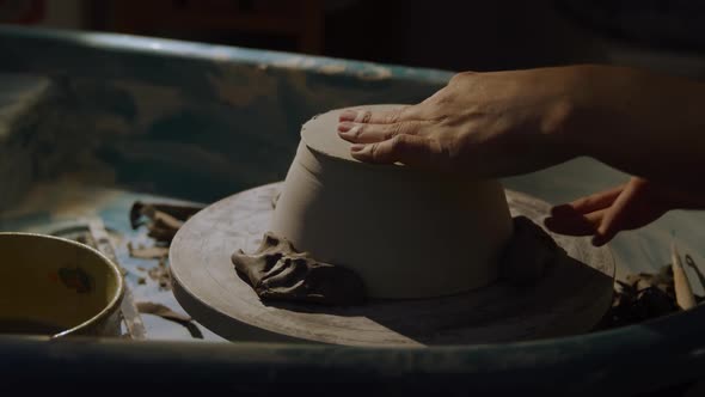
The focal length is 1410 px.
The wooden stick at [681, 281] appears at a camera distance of 104 cm.
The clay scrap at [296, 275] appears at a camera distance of 89 cm.
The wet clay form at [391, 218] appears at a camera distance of 89 cm.
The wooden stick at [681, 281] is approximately 1 cm in width.
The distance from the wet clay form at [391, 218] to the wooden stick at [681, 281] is 27 cm.
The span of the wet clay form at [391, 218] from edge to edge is 14 cm.
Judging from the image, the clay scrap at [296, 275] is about 9 cm long.
